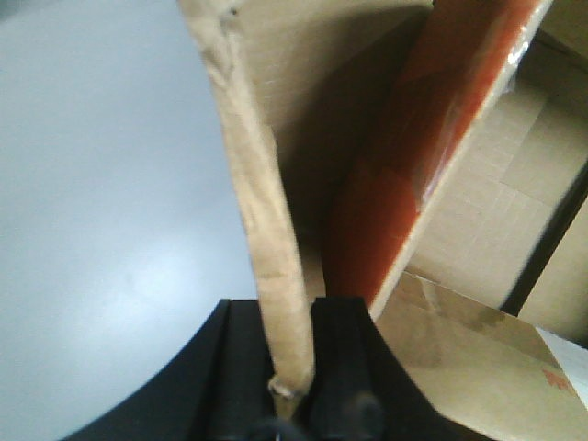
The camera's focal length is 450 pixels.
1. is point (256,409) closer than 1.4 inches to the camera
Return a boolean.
False
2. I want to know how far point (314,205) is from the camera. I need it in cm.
29.9 centimetres from the camera.
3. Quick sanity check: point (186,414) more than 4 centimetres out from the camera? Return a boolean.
True
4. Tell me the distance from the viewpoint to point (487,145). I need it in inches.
Close to 11.7 inches.
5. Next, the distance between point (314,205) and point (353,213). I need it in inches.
Around 2.8 inches, point to point.
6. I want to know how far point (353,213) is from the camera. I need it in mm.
228 millimetres from the camera.
